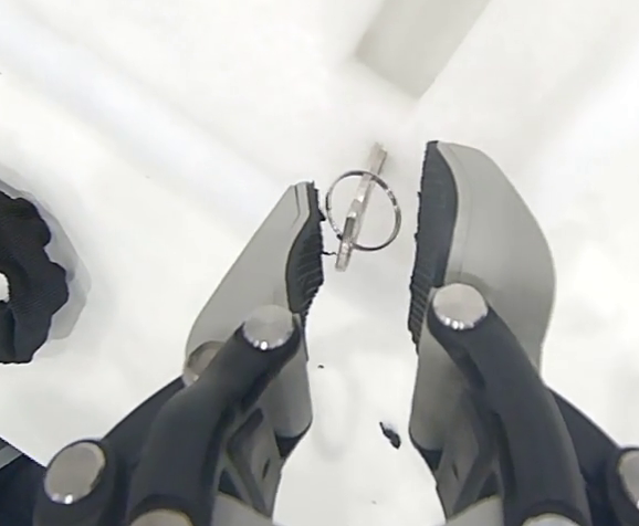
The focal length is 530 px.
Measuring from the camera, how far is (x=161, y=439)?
0.075 m

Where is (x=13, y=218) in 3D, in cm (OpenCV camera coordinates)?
(-12.8, -1.8, 23.2)

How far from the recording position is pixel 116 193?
0.745 feet

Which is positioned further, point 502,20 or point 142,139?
point 142,139

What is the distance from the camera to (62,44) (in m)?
0.156

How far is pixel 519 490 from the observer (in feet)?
0.209

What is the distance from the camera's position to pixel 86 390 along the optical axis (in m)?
0.300

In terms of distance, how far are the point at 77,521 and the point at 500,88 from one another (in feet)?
0.396

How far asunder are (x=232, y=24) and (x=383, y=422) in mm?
180

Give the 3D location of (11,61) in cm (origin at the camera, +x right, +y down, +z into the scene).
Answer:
(-9.5, -6.1, 16.3)

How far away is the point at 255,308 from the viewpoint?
0.095 m

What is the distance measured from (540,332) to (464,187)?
0.028 meters

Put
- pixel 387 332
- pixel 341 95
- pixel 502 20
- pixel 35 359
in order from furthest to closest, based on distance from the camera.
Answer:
pixel 35 359 → pixel 387 332 → pixel 341 95 → pixel 502 20

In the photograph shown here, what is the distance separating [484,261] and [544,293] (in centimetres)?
1.2

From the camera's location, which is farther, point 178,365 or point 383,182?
point 178,365

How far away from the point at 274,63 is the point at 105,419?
238 mm

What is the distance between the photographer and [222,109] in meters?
0.152

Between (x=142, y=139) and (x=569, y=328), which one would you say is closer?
(x=142, y=139)

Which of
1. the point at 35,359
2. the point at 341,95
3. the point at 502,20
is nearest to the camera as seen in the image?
the point at 502,20

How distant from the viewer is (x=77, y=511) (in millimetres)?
74

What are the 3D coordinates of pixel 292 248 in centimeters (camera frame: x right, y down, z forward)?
(-0.6, -0.3, 10.5)

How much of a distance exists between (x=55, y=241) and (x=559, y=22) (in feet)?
0.747

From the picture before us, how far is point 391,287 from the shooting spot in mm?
209
